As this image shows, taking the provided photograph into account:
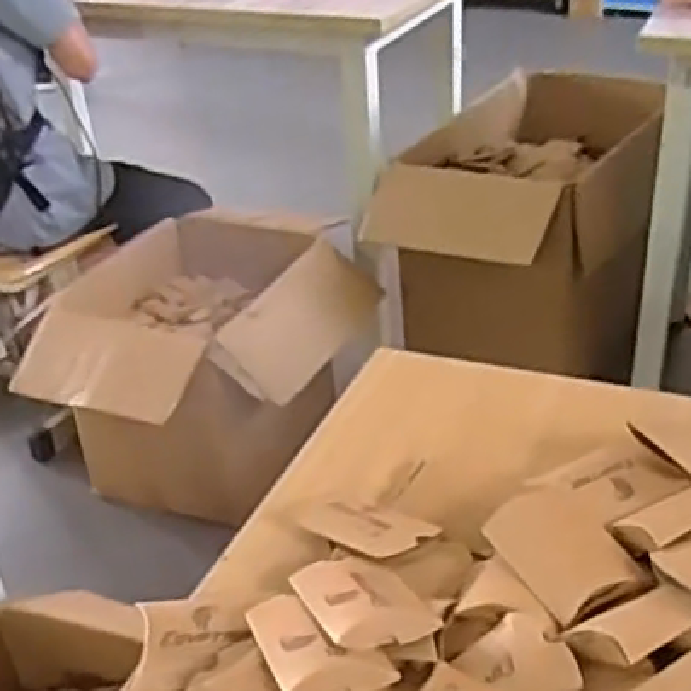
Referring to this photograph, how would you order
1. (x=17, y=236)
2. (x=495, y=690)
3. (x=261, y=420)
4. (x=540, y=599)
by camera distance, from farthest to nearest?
1. (x=17, y=236)
2. (x=261, y=420)
3. (x=540, y=599)
4. (x=495, y=690)

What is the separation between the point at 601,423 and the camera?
0.712 metres

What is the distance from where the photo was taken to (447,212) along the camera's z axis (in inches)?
74.88

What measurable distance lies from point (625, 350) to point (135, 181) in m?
1.001

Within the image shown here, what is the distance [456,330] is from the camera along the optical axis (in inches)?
77.00

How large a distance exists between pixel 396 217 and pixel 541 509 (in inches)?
55.30

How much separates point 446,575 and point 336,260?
1345 mm

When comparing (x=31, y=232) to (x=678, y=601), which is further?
(x=31, y=232)

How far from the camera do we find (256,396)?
1.596 m

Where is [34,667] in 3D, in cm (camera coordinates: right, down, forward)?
(-37.0, 38.3, 119.0)

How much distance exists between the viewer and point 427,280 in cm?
195.9

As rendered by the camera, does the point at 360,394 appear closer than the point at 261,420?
Yes

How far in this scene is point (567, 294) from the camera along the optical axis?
1.819m

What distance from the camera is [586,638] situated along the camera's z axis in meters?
0.464

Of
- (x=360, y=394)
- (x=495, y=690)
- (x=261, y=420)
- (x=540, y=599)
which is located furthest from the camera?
(x=261, y=420)

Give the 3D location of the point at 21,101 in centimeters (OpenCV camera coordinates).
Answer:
(-54.8, -40.9, 180.1)

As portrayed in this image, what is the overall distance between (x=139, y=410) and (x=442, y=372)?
89.2 centimetres

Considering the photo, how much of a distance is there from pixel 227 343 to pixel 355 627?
1.113 meters

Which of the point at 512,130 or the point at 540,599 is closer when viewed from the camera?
the point at 540,599

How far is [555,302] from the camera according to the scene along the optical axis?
1829mm

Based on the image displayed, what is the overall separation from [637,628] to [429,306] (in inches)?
59.84

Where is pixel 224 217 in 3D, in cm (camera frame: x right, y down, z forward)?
(-22.9, -24.1, 198.1)

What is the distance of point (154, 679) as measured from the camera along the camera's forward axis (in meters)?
0.521
